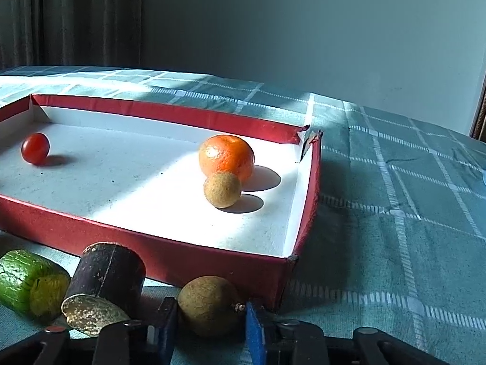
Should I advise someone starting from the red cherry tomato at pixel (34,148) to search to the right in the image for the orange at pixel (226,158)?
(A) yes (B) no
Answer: A
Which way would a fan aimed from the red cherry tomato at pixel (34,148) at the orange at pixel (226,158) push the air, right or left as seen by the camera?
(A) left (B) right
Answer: B
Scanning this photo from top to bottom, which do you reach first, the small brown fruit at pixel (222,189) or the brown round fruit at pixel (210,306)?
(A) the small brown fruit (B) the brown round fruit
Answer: A
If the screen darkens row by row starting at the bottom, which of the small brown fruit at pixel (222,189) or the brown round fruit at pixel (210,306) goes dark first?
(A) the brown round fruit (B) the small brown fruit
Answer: A
